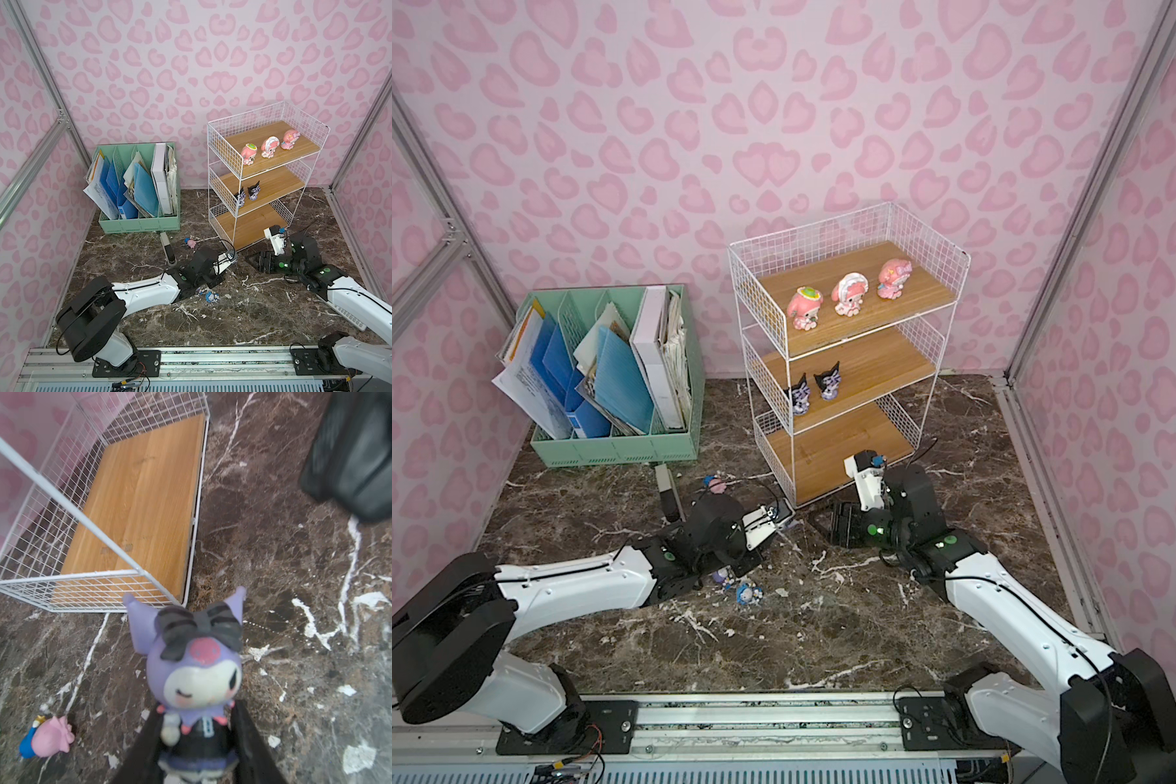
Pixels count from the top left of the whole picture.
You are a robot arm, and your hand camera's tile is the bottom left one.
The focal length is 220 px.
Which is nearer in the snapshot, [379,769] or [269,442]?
[379,769]

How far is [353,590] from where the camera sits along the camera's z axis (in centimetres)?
18.4

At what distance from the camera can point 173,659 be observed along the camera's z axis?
0.236 feet

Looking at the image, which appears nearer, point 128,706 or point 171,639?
point 171,639

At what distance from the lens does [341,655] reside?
0.169m

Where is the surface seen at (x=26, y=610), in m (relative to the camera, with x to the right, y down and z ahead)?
(-0.247, 0.031, 0.324)

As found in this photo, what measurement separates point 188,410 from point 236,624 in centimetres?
42.1

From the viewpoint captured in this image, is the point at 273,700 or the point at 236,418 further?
the point at 236,418

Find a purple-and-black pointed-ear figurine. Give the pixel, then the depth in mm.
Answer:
(195, 673), 71 mm

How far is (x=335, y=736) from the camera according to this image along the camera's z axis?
6.02 inches

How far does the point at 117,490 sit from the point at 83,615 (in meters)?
0.181

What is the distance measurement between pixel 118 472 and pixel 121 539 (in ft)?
0.440

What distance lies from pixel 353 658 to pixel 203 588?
141mm

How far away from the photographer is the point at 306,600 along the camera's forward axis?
19.4 cm

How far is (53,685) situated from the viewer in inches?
10.04

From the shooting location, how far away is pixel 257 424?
1.000ft

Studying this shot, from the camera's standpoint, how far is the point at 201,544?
0.259m

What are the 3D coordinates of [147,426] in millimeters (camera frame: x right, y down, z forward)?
(-89, -278, 403)
